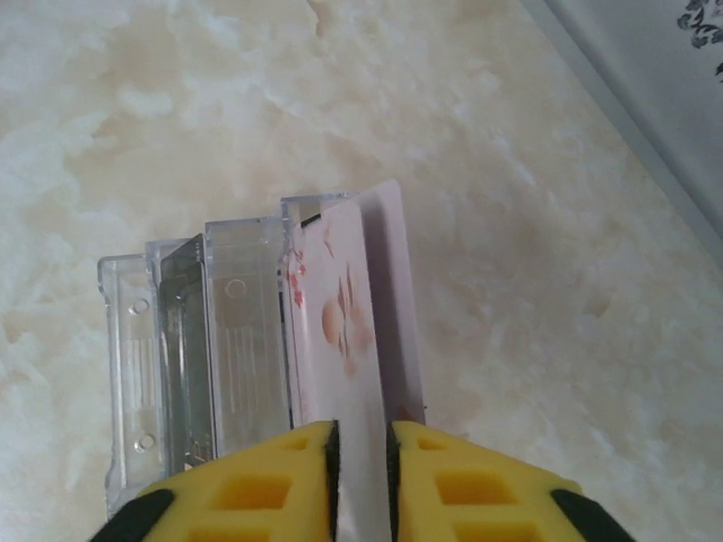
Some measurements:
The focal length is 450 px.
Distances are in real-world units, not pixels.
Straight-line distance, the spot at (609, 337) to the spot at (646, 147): 4.8 inches.
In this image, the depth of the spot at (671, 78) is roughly 10.1 inches.
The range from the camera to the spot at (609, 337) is 9.8 inches.
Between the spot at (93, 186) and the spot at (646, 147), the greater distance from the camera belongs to the spot at (646, 147).
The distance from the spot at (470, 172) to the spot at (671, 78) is 5.3 inches.
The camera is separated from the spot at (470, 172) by 9.7 inches.
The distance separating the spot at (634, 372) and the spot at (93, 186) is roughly 11.8 inches.
